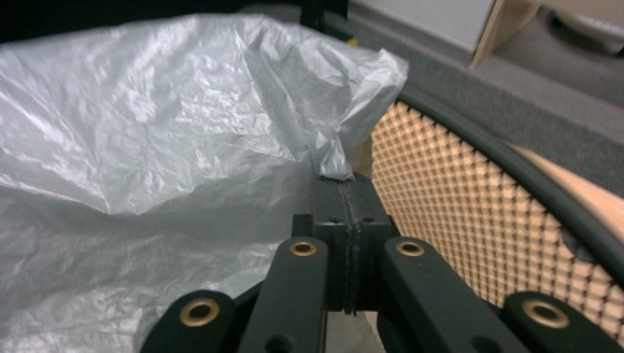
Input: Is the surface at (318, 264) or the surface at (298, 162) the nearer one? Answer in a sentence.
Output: The surface at (318, 264) is the nearer one.
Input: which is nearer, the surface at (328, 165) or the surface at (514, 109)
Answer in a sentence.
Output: I'd say the surface at (328, 165).
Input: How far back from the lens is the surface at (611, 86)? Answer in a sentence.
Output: That's 1378 mm.
